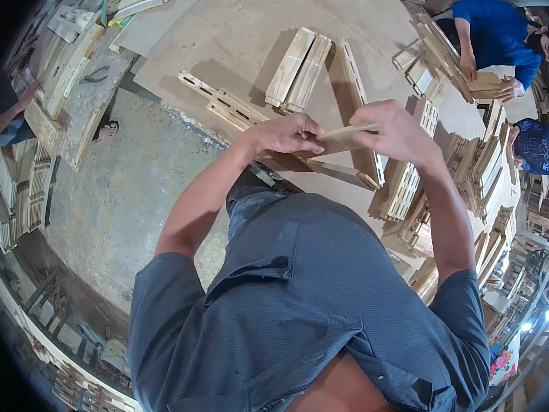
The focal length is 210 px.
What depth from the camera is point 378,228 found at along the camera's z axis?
2.056 feet

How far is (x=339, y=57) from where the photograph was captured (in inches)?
18.28

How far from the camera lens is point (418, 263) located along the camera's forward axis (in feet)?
2.378

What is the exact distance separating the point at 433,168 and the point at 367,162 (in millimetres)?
353

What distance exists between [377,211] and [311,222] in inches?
16.61

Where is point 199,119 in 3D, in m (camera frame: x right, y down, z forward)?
(-0.192, -0.212, 0.473)

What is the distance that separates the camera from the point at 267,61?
0.442 m

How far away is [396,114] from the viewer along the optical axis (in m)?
0.224

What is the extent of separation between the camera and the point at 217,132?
48.5 centimetres

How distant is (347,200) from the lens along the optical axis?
583mm

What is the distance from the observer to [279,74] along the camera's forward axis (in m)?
0.432

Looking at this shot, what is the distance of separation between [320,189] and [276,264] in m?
0.383

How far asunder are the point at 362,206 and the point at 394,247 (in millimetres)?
232

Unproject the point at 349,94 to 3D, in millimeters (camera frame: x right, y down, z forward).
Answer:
(197, -305, 493)

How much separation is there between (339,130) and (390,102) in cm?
11.0

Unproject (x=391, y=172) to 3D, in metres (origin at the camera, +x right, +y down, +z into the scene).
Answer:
(0.361, -0.104, 0.580)

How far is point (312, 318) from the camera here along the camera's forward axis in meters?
0.182
